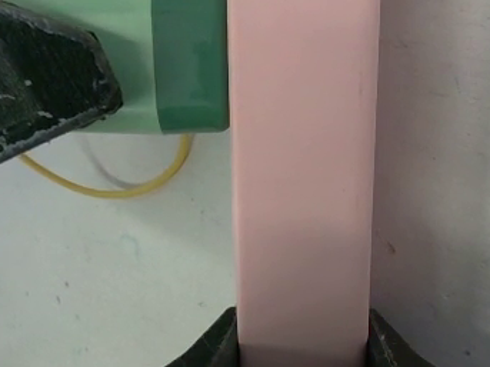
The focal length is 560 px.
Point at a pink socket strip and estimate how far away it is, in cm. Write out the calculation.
Position in the image: (303, 117)
Opposite edges: (236, 245), (370, 245)
Size in pixels = 370 − 236 = 134 px
Actual size ≈ 2.5 cm
Depth = focal length × actual size / size in pixels = 560 × 2.5 / 134 = 10.4 cm
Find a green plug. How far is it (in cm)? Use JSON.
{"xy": [180, 60], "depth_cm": 10.0}
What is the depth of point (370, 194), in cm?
10.4
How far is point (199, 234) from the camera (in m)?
0.187
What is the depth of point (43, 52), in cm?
8.6
